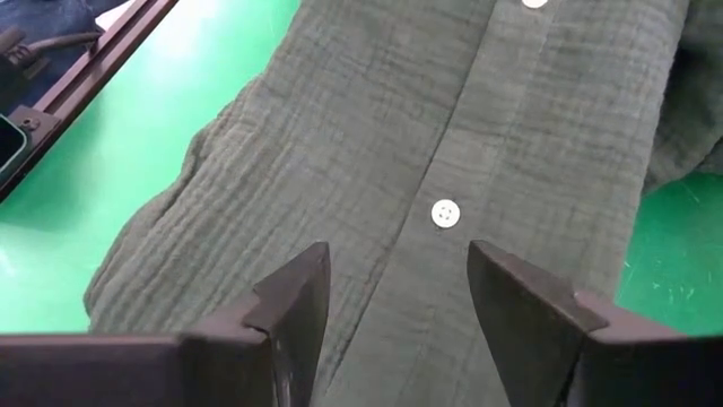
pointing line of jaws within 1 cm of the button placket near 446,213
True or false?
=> False.
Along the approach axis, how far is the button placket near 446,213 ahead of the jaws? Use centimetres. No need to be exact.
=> Around 4 cm.
